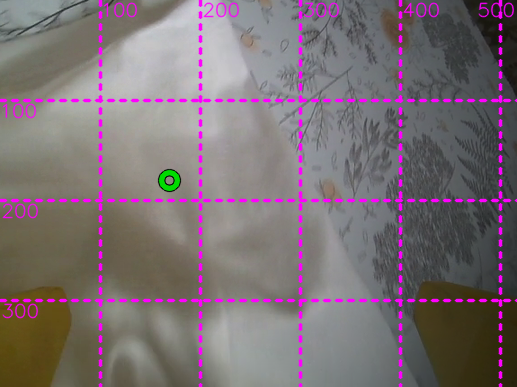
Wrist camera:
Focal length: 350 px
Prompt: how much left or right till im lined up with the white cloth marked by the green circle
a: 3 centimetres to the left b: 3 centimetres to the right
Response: a

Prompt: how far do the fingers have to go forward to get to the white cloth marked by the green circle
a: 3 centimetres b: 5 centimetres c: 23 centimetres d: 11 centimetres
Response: b

